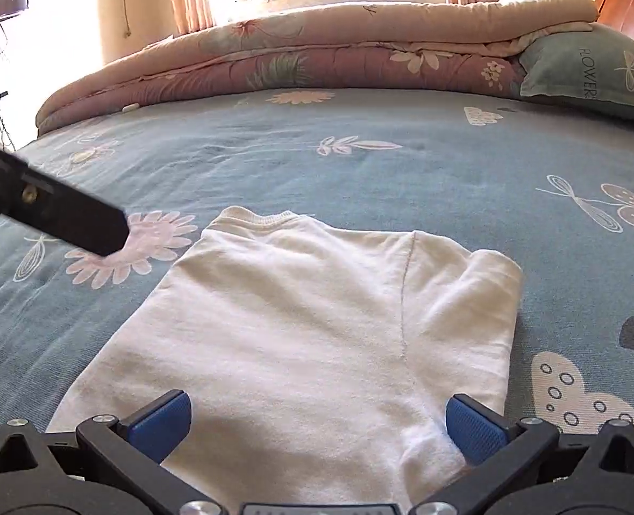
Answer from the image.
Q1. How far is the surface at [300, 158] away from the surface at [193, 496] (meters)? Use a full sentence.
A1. In the real scene, the surface at [300, 158] and the surface at [193, 496] are separated by 0.479 meters, point to point.

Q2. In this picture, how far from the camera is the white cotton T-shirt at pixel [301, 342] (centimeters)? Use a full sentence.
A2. The camera sees the white cotton T-shirt at pixel [301, 342] at a depth of 19.2 centimeters.

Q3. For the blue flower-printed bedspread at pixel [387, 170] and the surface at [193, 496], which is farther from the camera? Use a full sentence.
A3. Of the blue flower-printed bedspread at pixel [387, 170] and the surface at [193, 496], the more remote from the camera is the blue flower-printed bedspread at pixel [387, 170].

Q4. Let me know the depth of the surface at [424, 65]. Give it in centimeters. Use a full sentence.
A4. Looking through the camera, the surface at [424, 65] is about 85.3 centimeters away.

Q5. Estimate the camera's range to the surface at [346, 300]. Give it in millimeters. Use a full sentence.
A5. In this image, the depth of the surface at [346, 300] is roughly 213 millimeters.

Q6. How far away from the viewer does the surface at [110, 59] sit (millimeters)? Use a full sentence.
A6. Along the camera's viewing axis, the surface at [110, 59] is 2141 millimeters out.

